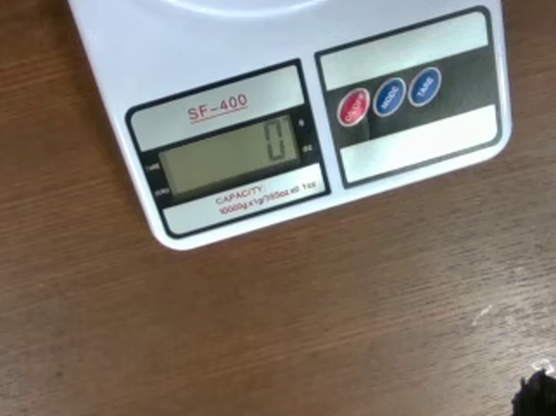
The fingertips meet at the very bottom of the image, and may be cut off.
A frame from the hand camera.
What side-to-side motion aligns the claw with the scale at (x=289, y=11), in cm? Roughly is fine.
Right 1 cm.
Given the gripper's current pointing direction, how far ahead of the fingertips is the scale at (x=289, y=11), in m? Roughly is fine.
0.14 m.
